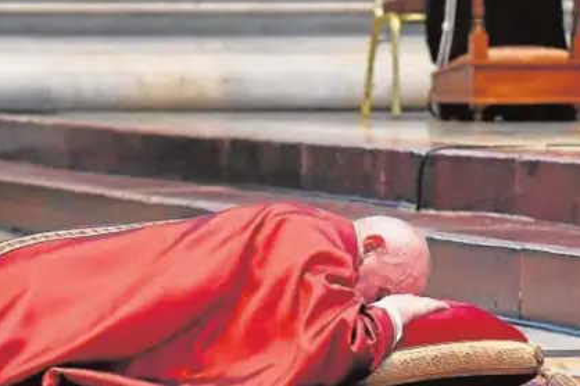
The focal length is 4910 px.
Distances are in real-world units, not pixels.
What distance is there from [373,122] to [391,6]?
1.59 meters

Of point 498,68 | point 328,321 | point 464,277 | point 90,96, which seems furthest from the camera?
point 90,96

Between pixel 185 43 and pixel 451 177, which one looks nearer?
pixel 451 177

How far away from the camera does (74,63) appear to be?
23.0 metres

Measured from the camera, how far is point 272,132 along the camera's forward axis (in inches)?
682

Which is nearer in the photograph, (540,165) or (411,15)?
(540,165)

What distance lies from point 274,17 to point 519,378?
14.5 metres

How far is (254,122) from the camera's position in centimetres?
2011

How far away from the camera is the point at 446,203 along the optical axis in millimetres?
13927

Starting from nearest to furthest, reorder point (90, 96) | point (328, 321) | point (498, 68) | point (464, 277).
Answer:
point (328, 321) → point (464, 277) → point (498, 68) → point (90, 96)

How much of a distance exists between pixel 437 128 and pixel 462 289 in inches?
225

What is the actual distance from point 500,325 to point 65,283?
86 centimetres

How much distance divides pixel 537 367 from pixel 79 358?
34.4 inches

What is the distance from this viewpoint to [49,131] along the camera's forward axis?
20213mm

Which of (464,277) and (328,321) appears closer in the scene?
(328,321)

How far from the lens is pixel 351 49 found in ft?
76.5

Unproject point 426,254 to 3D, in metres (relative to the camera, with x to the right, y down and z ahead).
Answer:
(0.26, 0.12, 9.19)

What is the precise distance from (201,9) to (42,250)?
14292mm

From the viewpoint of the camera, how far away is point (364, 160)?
48.6ft

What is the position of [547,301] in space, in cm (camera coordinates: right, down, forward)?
(61, 26, 1165)

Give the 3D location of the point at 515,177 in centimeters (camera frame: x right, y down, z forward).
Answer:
(61, -4, 1330)

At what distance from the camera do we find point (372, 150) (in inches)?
579

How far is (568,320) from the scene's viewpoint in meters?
11.5
